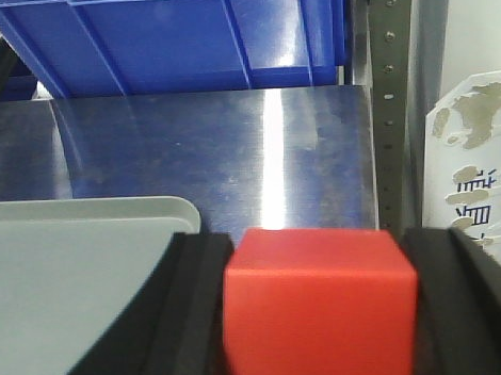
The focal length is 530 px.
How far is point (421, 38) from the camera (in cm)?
85.5
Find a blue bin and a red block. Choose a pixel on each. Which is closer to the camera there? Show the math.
Blue bin: pixel (241, 9), depth ≈ 48.1 cm
Red block: pixel (319, 304), depth ≈ 9.2 cm
Depths: 9.2 < 48.1
Answer: red block
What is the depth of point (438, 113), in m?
0.806
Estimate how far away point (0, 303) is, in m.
0.396
